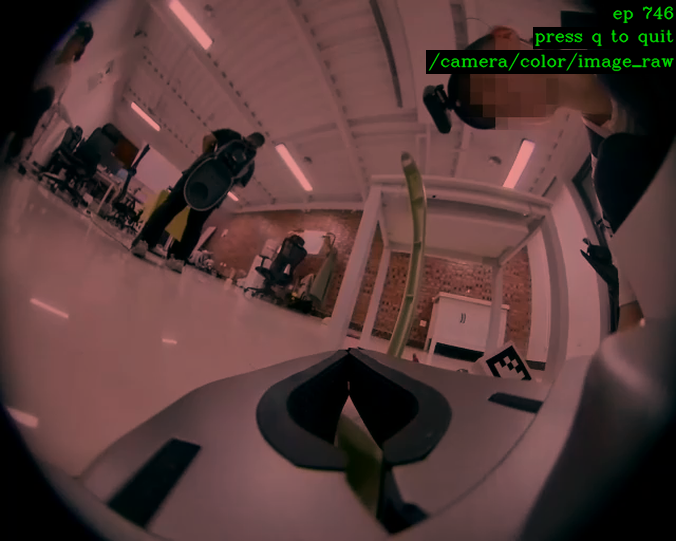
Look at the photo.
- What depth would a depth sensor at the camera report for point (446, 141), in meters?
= 1.81
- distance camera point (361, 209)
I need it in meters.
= 3.47
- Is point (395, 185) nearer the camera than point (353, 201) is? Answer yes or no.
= Yes.
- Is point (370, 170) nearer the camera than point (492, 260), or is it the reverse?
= point (492, 260)
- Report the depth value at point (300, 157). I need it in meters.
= 3.01
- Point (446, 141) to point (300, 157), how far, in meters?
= 2.84
